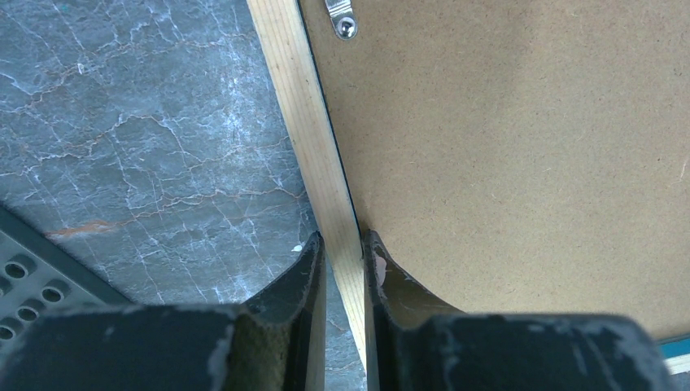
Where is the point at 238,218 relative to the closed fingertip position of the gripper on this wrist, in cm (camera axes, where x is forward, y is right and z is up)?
(0.4, -4.7, 0.9)

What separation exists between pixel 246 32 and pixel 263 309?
9.9 cm

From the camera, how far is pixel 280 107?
12.6 centimetres

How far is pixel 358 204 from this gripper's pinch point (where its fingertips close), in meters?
0.02

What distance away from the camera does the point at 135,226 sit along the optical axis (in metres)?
0.15

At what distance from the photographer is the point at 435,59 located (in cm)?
12.9

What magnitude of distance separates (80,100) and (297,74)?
0.268 ft

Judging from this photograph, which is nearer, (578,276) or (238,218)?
(238,218)

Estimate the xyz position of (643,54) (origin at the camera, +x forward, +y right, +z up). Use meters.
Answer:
(0.133, 0.112, 0.054)

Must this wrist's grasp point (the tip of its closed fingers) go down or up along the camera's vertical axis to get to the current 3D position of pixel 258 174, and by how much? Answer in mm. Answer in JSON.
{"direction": "up", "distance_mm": 28}

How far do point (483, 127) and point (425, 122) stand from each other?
0.080ft

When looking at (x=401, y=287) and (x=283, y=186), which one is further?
(x=283, y=186)

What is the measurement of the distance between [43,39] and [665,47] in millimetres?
226

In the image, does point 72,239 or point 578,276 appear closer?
point 72,239

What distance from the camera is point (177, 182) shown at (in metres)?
0.14

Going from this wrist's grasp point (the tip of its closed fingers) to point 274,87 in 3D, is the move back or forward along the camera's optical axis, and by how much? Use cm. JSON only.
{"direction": "back", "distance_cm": 2.6}

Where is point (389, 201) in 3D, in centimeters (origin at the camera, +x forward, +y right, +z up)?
(15.4, 1.7, -0.2)

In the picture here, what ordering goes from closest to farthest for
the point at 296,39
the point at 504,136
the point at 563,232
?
the point at 296,39
the point at 504,136
the point at 563,232

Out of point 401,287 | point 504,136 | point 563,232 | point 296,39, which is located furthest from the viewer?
point 563,232

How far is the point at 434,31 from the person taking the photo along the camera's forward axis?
12.5 cm

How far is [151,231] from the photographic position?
152 millimetres

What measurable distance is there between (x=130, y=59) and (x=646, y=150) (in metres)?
0.21

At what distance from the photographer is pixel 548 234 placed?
0.17 meters

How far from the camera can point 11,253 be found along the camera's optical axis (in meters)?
0.14

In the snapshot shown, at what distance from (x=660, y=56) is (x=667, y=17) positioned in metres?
0.01

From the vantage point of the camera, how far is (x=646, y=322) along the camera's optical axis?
7.70 inches

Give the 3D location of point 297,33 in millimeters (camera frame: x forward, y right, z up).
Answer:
(116, -18, 54)
